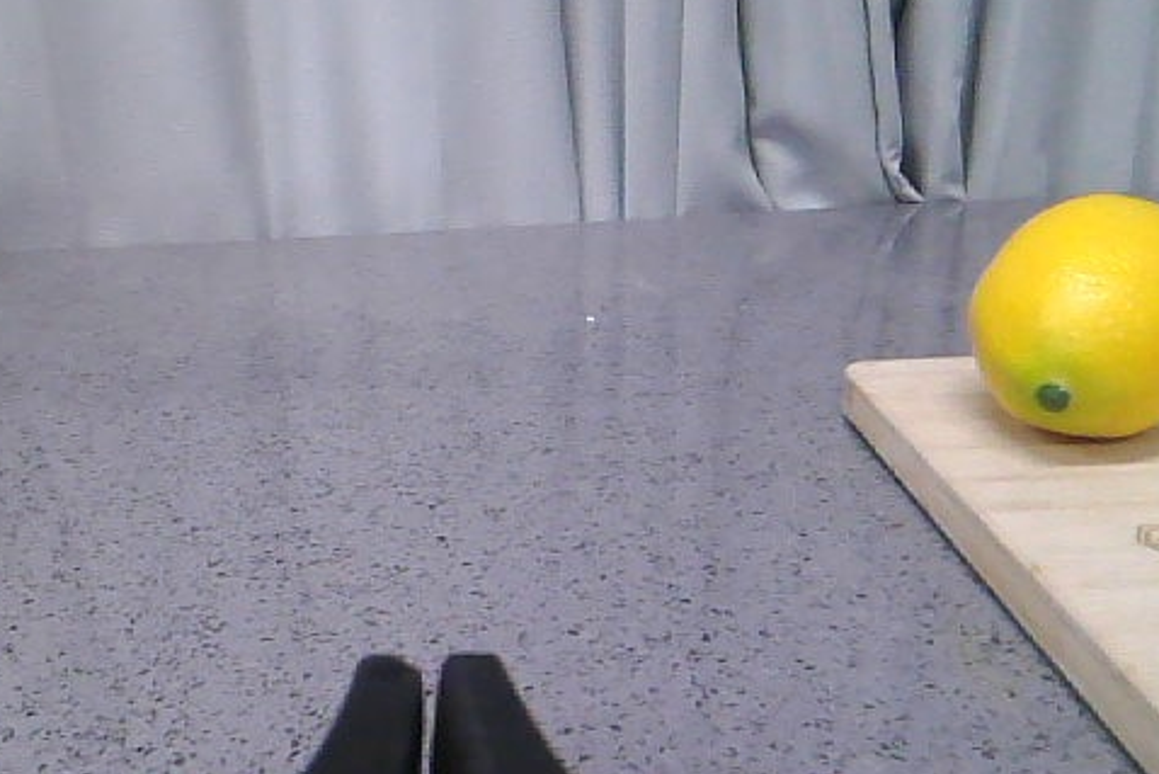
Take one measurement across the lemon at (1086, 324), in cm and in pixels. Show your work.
Actual size ≈ 6.9 cm
Endpoints: (1086, 197), (1086, 435)
Size in pixels = 435 − 197 = 238 px
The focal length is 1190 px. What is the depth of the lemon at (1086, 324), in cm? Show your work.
Distance = focal length × actual size ÷ size in pixels = 1190 × 6.9 ÷ 238 = 34.5 cm
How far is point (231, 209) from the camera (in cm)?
72.6
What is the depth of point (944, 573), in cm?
31.6
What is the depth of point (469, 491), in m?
0.379
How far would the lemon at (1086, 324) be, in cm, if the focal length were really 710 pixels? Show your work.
Distance = focal length × actual size ÷ size in pixels = 710 × 6.9 ÷ 238 = 20.6 cm
